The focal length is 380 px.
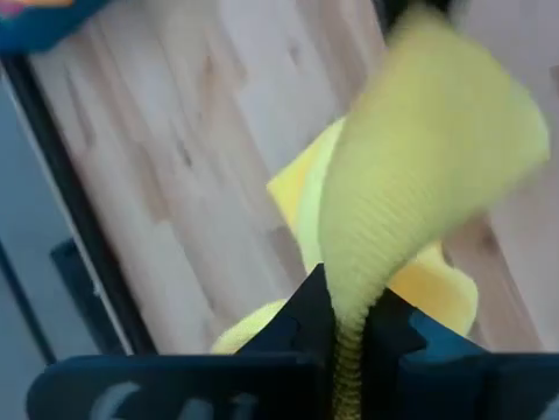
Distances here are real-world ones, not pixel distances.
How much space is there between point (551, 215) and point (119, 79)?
0.46 metres

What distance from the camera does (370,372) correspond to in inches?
2.79

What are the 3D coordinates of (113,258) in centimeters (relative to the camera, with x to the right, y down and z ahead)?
(-20.2, 5.9, 46.8)

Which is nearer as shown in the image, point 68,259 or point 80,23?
point 80,23

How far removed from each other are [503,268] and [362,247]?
0.31 m

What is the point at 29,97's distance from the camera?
462 millimetres

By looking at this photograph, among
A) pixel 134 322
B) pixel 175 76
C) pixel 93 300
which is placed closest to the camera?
pixel 175 76

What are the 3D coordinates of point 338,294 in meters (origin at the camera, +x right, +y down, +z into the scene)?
(0.013, 0.018, 0.081)

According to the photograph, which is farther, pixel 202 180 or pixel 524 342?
pixel 202 180

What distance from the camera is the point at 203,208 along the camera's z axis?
0.42m

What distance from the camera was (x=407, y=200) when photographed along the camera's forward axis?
82 mm

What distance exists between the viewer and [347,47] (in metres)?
0.35

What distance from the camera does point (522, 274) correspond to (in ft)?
1.07

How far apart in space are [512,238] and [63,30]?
0.52m

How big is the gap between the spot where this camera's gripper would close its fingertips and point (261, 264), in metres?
0.30

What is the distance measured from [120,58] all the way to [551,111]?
433mm

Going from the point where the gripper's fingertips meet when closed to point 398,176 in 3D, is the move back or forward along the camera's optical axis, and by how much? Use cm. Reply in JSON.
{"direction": "back", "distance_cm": 2.5}

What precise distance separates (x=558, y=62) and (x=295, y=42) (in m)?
0.23

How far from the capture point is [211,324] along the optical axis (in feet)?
1.44

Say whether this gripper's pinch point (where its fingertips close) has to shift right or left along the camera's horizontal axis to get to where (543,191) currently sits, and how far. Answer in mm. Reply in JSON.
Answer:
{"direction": "right", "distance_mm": 212}

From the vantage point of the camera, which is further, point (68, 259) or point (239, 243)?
point (68, 259)

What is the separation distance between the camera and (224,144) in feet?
1.32

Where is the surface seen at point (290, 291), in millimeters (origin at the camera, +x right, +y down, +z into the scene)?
(12, 86, 401)

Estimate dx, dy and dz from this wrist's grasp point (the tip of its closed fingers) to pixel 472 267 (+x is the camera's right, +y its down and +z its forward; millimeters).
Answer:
(162, 33, 230)

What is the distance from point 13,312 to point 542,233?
205.5 cm

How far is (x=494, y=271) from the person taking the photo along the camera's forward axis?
0.33m

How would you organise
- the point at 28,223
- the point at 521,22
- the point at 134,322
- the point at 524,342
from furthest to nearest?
1. the point at 28,223
2. the point at 134,322
3. the point at 524,342
4. the point at 521,22
